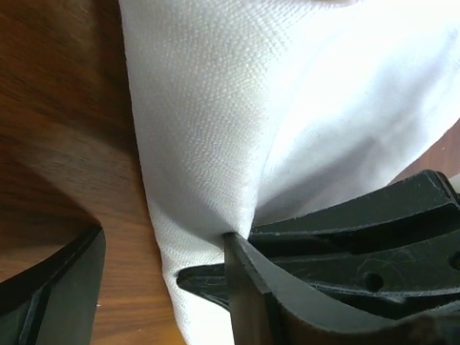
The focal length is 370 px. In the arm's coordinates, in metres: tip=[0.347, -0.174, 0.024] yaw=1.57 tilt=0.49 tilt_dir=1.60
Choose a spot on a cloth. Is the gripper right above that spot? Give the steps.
Cloth: at (297, 71)
Going straight down, the gripper lands at: (151, 219)
Gap right in the picture ≈ 0.036 m
Gap up in the picture ≈ 0.072 m
Picture right, in the arm's axes = (cos(yaw), sin(yaw)) = (cos(1.57), sin(1.57)) = (0.001, 1.000)
Picture up, in the arm's axes = (-sin(yaw), cos(yaw)) = (-1.000, 0.001)
Move = gap right × picture right + gap up × picture up = 0.036 × (0.001, 1.000) + 0.072 × (-1.000, 0.001) = (-0.072, 0.036) m
New position = tip + move = (0.347, -0.174) + (-0.072, 0.036) = (0.275, -0.138) m
Distance to move = √((-0.072)² + 0.036²) = 0.080 m
Lined up (within 0.02 m)? 0.080 ≥ 0.02, so no
